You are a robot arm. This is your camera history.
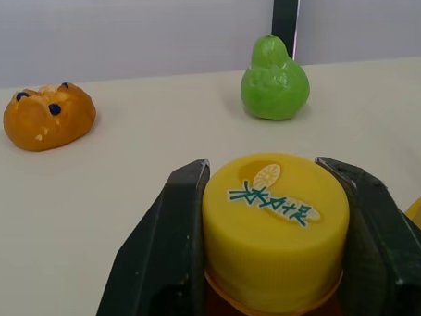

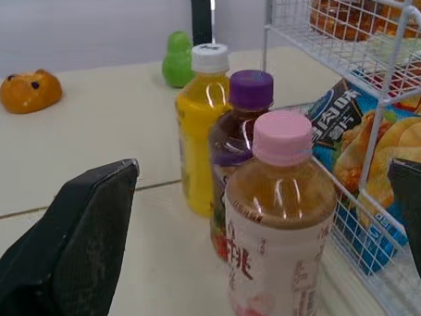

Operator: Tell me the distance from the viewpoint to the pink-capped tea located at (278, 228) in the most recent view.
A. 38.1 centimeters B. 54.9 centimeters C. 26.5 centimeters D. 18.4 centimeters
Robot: D
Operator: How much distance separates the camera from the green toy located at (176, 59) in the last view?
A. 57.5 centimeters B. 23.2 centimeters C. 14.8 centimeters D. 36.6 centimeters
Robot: A
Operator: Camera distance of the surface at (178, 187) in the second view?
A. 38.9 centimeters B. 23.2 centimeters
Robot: A
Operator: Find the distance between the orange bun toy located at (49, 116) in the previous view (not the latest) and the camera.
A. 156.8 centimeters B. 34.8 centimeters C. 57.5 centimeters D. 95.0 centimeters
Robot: B
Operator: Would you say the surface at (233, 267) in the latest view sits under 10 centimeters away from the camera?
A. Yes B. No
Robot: B
